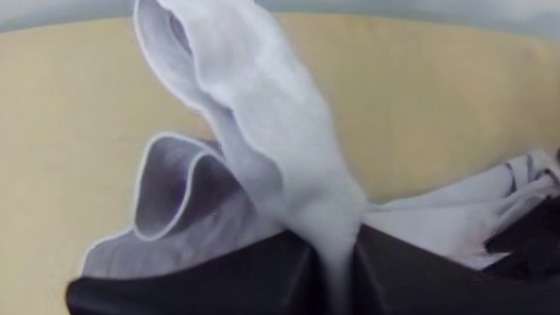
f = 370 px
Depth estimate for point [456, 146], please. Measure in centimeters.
39.1 centimeters from the camera.
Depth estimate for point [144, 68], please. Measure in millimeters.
Maybe 350 millimeters.
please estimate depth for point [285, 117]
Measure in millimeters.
Roughly 102 millimeters from the viewpoint.
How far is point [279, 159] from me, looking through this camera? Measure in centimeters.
Roughly 9.9 centimeters.
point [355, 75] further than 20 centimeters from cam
yes
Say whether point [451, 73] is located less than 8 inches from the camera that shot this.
no
